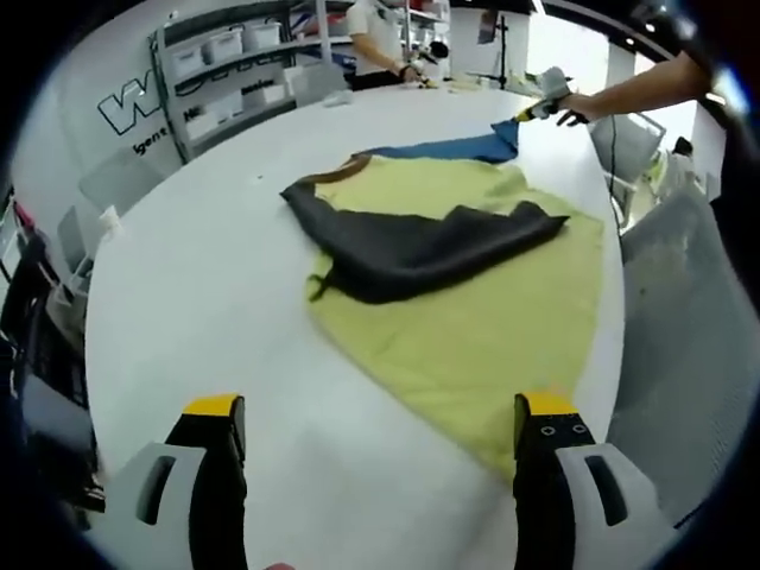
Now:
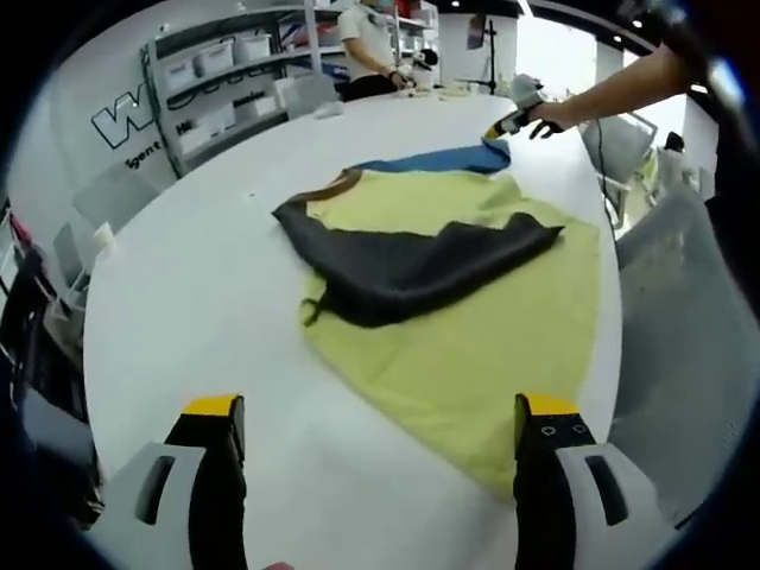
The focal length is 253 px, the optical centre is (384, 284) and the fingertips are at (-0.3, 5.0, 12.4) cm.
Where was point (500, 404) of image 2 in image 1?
[502, 387]
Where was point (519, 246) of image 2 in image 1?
[524, 233]
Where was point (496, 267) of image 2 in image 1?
[502, 252]
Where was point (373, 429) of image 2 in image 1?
[376, 408]
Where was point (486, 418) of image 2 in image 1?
[488, 400]
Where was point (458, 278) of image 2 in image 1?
[465, 260]
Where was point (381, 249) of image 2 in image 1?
[389, 230]
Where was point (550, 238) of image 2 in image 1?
[555, 227]
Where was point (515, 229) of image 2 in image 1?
[521, 217]
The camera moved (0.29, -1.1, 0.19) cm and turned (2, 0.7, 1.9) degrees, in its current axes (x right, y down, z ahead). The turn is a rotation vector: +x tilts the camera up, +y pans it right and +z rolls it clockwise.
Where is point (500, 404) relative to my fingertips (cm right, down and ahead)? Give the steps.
In image 1: (502, 387)
Lens distortion: too large to triangulate
Depth: about 15.5 cm
Right of the camera: about 8.4 cm
Down from the camera: about 8.7 cm
Offset = (right, down, depth) - fingertips = (8.4, 8.7, 15.5) - (-0.3, 5.0, 12.4) = (8.7, 3.7, 3.1) cm
Between the fingers? no
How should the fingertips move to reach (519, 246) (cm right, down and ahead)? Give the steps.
In image 1: (524, 233)
Lens distortion: too large to triangulate
Depth: about 24.1 cm
Right of the camera: about 14.4 cm
Down from the camera: about -4.1 cm
Offset = (right, down, depth) - fingertips = (14.4, -4.1, 24.1) - (-0.3, 5.0, 12.4) = (14.7, -9.1, 11.7) cm
Between the fingers? no
